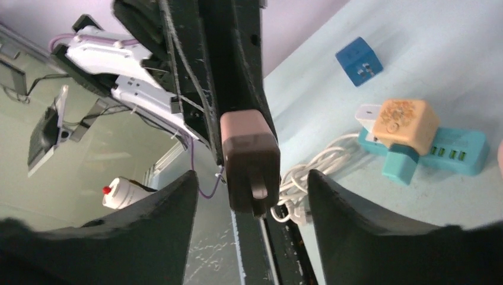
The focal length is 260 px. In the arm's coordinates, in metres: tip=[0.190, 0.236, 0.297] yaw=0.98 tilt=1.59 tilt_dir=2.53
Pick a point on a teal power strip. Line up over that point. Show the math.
Teal power strip: at (459, 145)
Where the gripper would land: (410, 272)
Gap right in the picture ≈ 0.114 m
Gap up in the picture ≈ 0.120 m
Picture right, in the arm's axes = (cos(yaw), sin(yaw)) = (cos(0.98), sin(0.98)) = (0.557, 0.830)
Picture up, in the arm's axes = (-sin(yaw), cos(yaw)) = (-0.830, 0.557)
Move = gap right × picture right + gap up × picture up = 0.114 × (0.557, 0.830) + 0.120 × (-0.830, 0.557) = (-0.036, 0.161) m
Goal = tip + move = (0.190, 0.236) + (-0.036, 0.161) = (0.154, 0.397) m
Length of the move = √((-0.036)² + 0.161²) = 0.165 m
Already lined up (within 0.02 m)? 0.165 ≥ 0.02, so no
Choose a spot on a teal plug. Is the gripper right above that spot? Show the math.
Teal plug: at (402, 157)
Where the gripper would land: (410, 272)
Gap right in the picture ≈ 0.054 m (as if seen from straight overhead; perspective puts the point's pixel left of the landing spot)
Gap up in the picture ≈ 0.111 m
Picture right, in the arm's axes = (cos(yaw), sin(yaw)) = (cos(0.98), sin(0.98)) = (0.557, 0.830)
Picture up, in the arm's axes = (-sin(yaw), cos(yaw)) = (-0.830, 0.557)
Move = gap right × picture right + gap up × picture up = 0.054 × (0.557, 0.830) + 0.111 × (-0.830, 0.557) = (-0.062, 0.107) m
Goal = tip + move = (0.190, 0.236) + (-0.062, 0.107) = (0.128, 0.343) m
Length of the move = √((-0.062)² + 0.107²) = 0.124 m
Lined up (within 0.02 m)? 0.124 ≥ 0.02, so no
